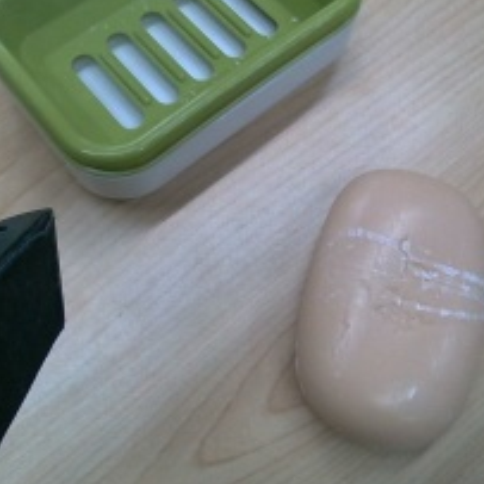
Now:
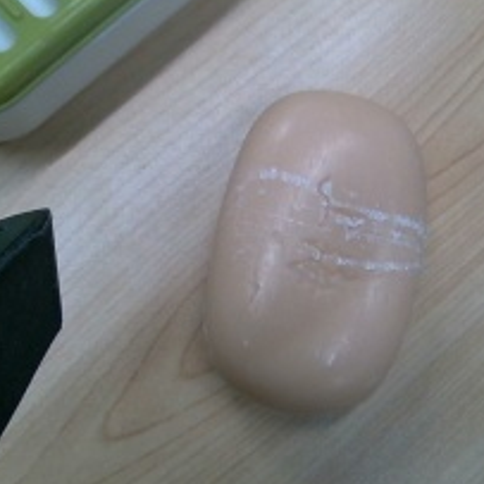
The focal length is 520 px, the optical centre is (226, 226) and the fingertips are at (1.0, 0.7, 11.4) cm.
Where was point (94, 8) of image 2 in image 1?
[219, 96]
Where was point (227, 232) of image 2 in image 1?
[320, 279]
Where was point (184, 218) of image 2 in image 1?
[275, 271]
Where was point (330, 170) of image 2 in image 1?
[408, 231]
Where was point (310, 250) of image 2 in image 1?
[393, 297]
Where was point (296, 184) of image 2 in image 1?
[380, 242]
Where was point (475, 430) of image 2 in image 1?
out of view
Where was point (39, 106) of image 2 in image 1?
[163, 171]
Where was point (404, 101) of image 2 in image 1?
[464, 182]
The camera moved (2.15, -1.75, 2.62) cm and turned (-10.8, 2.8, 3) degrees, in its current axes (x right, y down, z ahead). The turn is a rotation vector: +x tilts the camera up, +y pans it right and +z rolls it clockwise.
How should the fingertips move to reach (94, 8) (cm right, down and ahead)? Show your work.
In image 1: (219, 96)
Lens distortion: small
With the camera's turn undone = (219, 96) rotated by (10.8, -2.8, -3) degrees = (182, -14)
Disparity in x = 182 − 94 = 88 px
Pixels from centre = 182 − 226 = -44 px
Depth = (focal length × move right − pixels from centre × move ahead) ÷ disparity = (520 × 2.15 − (-44) × 2.62) ÷ 88 = (1118 − (-115.28)) ÷ 88 = 1233.28 ÷ 88 = 14.0 cm
Right of the camera = (x − centre x) × depth ÷ focal length = (94 − 226) × 14.0 ÷ 520 = -3.6 cm
Down from the camera = (y − centre y) × depth ÷ focal length = (8 − 226) × 14.0 ÷ 520 = -5.9 cm
Offset = (right, down, depth) − fingertips = (-3.6, -5.9, 14.0) − (1.0, 0.7, 11.4) = (-4.6, -6.6, 2.6) cm
Between the fingers? no
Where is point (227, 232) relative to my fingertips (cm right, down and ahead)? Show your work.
In image 1: (320, 279)
Lens distortion: small
With the camera's turn undone = (320, 279) rotated by (10.8, -2.8, -3) degrees = (294, 176)
Disparity in x = 294 − 227 = 67 px
Pixels from centre = 294 − 226 = 68 px
Depth = (focal length × move right − pixels from centre × move ahead) ÷ disparity = (520 × 2.15 − 68 × 2.62) ÷ 67 = (1118 − 178.16) ÷ 67 = 939.84 ÷ 67 = 14.0 cm
Right of the camera = (x − centre x) × depth ÷ focal length = (227 − 226) × 14.0 ÷ 520 = 0.0 cm
Down from the camera = (y − centre y) × depth ÷ focal length = (232 − 226) × 14.0 ÷ 520 = 0.2 cm
Offset = (right, down, depth) − fingertips = (0.0, 0.2, 14.0) − (1.0, 0.7, 11.4) = (-1.0, -0.5, 2.6) cm
Between the fingers? no
